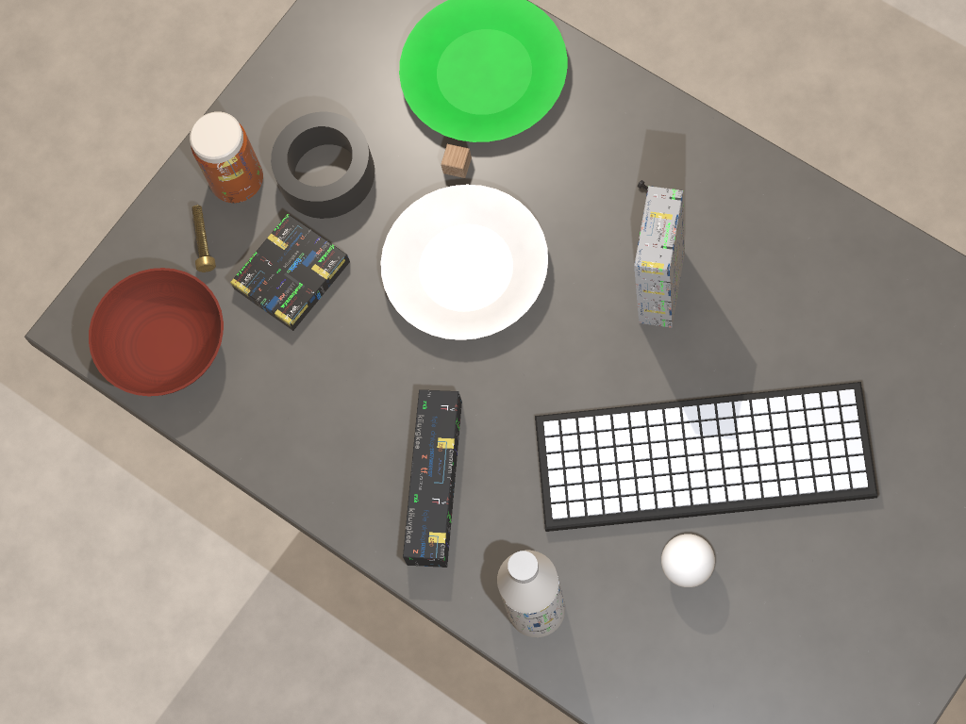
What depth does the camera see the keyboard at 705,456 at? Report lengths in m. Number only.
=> 2.34
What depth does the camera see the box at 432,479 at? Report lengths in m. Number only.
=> 2.34
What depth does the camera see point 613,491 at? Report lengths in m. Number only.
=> 2.33
